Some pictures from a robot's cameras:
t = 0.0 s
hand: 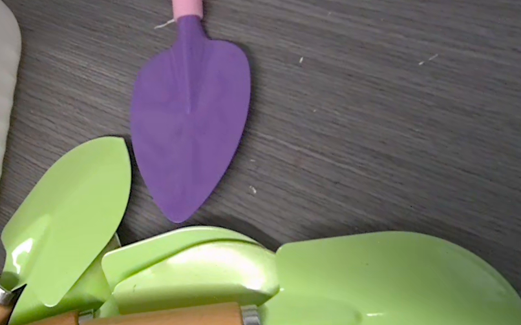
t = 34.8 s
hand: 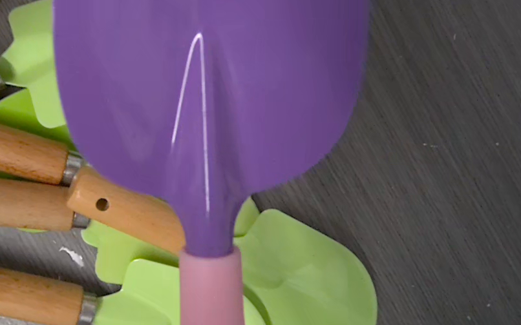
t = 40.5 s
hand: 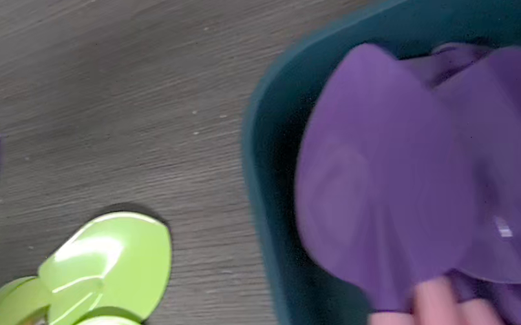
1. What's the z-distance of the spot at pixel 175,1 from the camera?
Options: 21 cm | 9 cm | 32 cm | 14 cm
32 cm
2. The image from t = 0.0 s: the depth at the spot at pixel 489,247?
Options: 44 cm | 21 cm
21 cm
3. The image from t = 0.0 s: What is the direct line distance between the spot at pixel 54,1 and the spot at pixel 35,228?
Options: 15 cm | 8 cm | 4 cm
15 cm
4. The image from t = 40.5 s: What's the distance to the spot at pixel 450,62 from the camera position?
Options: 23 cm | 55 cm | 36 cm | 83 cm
23 cm
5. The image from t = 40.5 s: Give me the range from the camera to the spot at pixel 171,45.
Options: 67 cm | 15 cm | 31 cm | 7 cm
31 cm
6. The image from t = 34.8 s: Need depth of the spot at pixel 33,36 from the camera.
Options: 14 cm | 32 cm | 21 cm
21 cm
